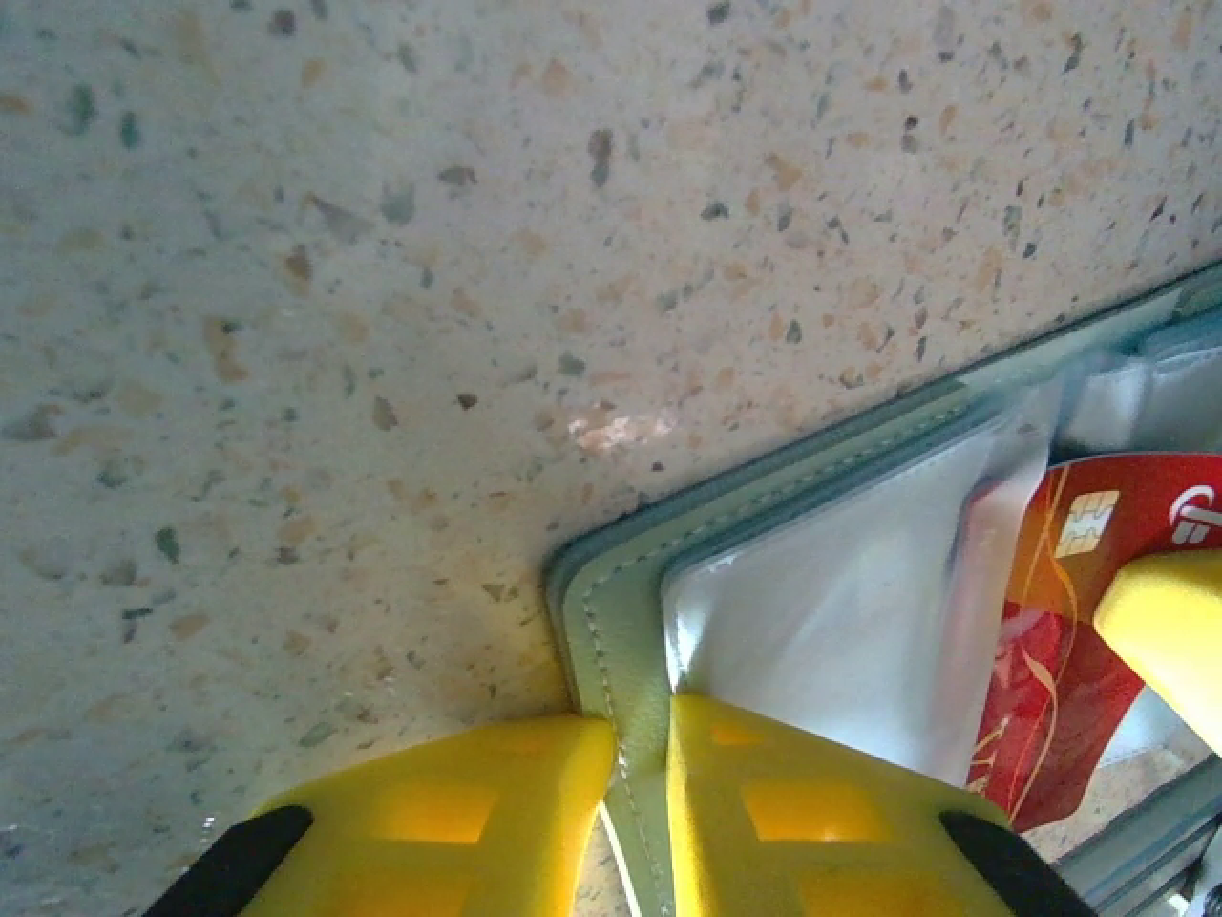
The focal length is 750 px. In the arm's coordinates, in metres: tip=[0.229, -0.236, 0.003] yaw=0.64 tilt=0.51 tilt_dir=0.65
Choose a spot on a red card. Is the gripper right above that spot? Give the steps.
Red card: pixel (1070, 614)
Spot straight below the gripper: (621, 730)
Gap right in the picture ≈ 0.075 m
Gap up in the picture ≈ -0.003 m
Picture right, in the arm's axes = (cos(yaw), sin(yaw)) = (cos(0.64), sin(0.64)) = (0.802, 0.597)
Picture up, in the arm's axes = (-sin(yaw), cos(yaw)) = (-0.597, 0.802)
Move = gap right · picture right + gap up · picture up = 0.075 · (0.802, 0.597) + (-0.003) · (-0.597, 0.802) = (0.062, 0.042) m
New position = tip + move = (0.229, -0.236) + (0.062, 0.042) = (0.291, -0.194) m
Length of the move = √(0.062² + 0.042²) = 0.075 m
Lined up (within 0.02 m)? 0.075 ≥ 0.02, so no
